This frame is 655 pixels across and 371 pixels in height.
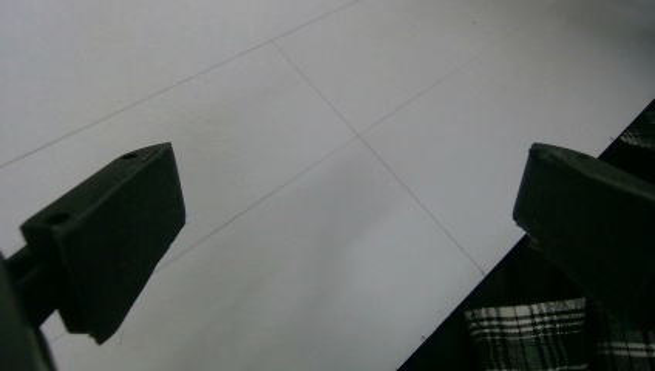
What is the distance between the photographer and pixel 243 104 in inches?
8.04

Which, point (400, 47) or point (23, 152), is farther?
point (400, 47)

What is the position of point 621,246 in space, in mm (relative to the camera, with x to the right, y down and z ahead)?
(56, 12, 63)

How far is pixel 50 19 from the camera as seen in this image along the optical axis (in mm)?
211

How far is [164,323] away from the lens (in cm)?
15.1

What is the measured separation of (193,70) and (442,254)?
0.19 meters

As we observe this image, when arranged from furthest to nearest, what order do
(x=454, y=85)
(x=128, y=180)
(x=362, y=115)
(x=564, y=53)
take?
(x=564, y=53), (x=454, y=85), (x=362, y=115), (x=128, y=180)

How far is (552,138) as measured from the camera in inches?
8.94

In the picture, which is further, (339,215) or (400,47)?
(400,47)

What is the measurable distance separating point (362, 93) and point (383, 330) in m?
0.14

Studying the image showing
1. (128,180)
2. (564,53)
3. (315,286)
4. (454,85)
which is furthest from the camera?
(564,53)

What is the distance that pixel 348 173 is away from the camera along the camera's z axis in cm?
19.4

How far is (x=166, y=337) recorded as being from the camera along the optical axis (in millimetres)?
148

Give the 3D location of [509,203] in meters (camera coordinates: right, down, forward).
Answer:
(0.110, 0.011, 0.201)

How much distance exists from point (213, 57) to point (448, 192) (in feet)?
0.56

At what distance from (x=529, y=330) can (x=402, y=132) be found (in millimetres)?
140

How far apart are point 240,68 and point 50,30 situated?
0.393 ft

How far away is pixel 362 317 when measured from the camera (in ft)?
0.54

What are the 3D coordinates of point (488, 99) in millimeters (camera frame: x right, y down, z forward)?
(114, -59, 232)

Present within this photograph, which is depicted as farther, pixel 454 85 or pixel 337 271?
pixel 454 85

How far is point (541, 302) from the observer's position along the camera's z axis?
0.20m

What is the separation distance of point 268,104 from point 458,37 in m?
0.16

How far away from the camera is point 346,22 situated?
244 millimetres
